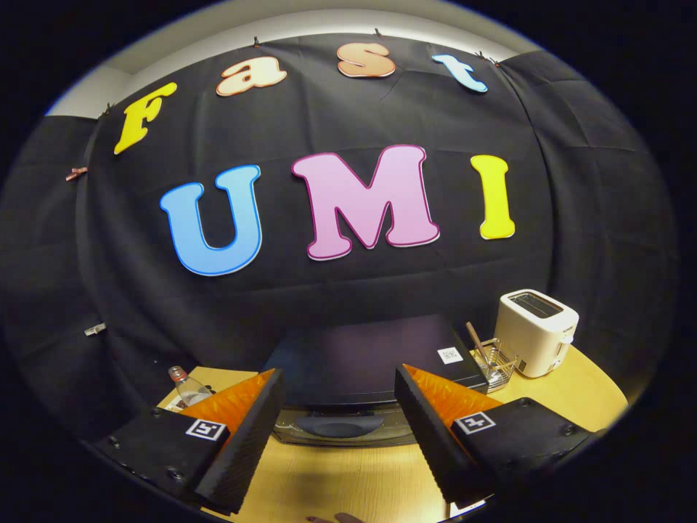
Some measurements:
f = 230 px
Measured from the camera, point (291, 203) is 23 inches away.
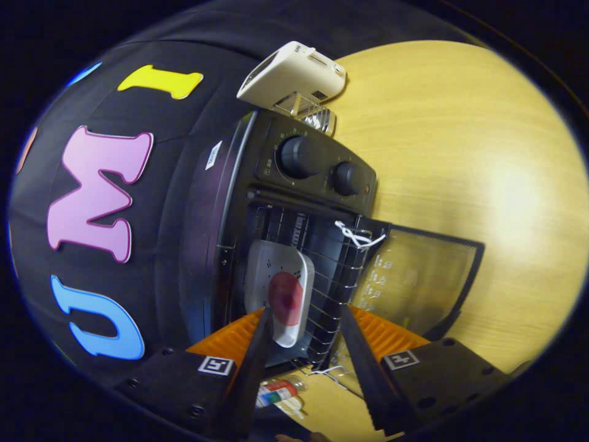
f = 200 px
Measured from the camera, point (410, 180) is 9 inches away.
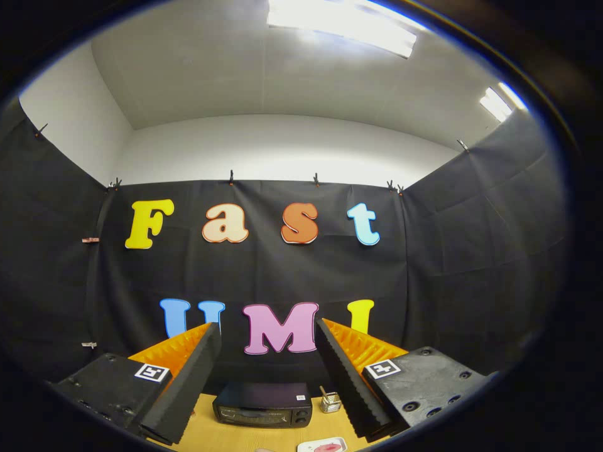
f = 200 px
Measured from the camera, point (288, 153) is 61 inches away.
